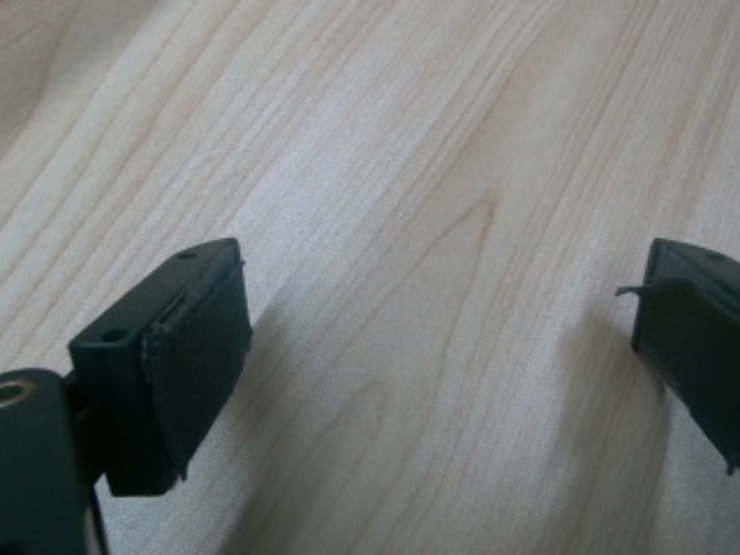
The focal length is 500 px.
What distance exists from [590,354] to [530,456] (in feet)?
0.079

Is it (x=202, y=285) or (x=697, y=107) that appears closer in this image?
(x=202, y=285)

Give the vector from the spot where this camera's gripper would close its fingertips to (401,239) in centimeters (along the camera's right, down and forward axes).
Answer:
(-1.1, -1.0, 0.1)

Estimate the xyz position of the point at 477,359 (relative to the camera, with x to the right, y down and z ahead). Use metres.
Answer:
(0.022, 0.016, 0.100)

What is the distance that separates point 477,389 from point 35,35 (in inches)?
5.96

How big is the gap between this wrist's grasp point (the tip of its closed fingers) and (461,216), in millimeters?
16

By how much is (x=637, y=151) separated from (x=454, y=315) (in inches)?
2.47

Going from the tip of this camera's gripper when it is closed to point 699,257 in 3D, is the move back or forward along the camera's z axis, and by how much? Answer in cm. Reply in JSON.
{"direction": "back", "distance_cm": 3.2}

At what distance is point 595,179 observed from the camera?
0.115 meters

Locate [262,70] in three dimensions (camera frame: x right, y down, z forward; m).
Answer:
(-0.028, -0.055, 0.135)

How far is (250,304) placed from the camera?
4.26 inches

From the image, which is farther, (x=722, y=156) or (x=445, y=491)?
(x=722, y=156)

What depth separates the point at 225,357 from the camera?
0.280 feet

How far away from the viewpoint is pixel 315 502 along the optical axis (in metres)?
0.091

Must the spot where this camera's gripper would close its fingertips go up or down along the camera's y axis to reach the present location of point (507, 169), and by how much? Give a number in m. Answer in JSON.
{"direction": "up", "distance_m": 0.028}

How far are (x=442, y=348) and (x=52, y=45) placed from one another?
135 millimetres

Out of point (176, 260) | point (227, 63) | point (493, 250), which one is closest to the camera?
point (176, 260)

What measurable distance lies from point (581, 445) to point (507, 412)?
15mm

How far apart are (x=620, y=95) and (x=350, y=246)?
3.18 inches

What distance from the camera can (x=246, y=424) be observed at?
3.85 inches

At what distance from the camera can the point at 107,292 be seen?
0.111 meters

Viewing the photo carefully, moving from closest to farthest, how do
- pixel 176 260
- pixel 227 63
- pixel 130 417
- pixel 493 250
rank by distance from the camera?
pixel 130 417
pixel 176 260
pixel 493 250
pixel 227 63

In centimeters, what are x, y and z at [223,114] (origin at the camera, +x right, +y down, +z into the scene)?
(-3.7, -4.1, 12.9)

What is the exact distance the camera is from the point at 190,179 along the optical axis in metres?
0.122

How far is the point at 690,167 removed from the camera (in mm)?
115

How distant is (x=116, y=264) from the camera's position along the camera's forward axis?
0.372ft

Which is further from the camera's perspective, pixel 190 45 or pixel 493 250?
pixel 190 45
